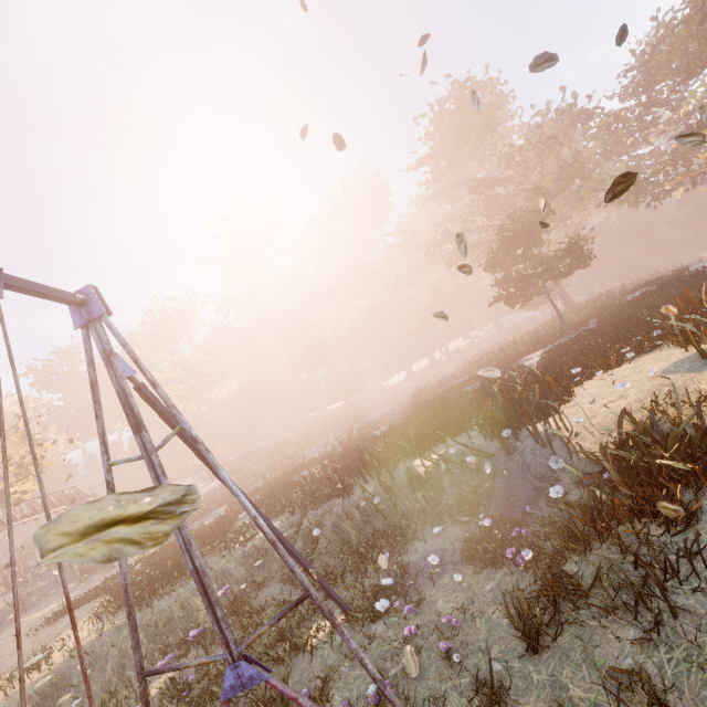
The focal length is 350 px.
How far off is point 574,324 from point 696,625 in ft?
91.4

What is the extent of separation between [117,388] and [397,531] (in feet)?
25.6

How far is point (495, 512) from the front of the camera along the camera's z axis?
299 inches

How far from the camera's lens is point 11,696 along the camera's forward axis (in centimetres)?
914

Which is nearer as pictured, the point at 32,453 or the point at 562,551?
the point at 32,453

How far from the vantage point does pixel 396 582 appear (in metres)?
6.83

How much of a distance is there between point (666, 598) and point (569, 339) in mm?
17408

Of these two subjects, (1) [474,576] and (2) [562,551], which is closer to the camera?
(2) [562,551]

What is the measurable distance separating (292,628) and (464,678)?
445 centimetres

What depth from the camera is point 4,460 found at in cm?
290

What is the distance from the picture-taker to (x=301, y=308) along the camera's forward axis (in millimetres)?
52312

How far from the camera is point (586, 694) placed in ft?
11.5

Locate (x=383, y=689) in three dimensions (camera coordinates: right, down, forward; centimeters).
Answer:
(30, 328, 345)

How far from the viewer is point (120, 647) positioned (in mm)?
9328

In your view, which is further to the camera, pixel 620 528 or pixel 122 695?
pixel 122 695

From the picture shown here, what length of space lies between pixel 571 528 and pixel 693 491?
1.66 metres

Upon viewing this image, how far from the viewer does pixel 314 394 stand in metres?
66.0

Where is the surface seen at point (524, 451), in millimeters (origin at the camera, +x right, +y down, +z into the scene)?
(3708, 2124, 7680)

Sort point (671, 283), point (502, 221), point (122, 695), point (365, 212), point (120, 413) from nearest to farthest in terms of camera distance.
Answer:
point (122, 695) < point (671, 283) < point (502, 221) < point (365, 212) < point (120, 413)

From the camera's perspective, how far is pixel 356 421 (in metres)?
46.0

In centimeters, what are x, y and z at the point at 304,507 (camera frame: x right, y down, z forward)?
(-181, 567, 1302)

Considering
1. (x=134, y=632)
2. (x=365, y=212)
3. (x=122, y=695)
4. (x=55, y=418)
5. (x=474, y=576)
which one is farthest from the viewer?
(x=55, y=418)

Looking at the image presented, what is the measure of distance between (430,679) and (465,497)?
5070 mm
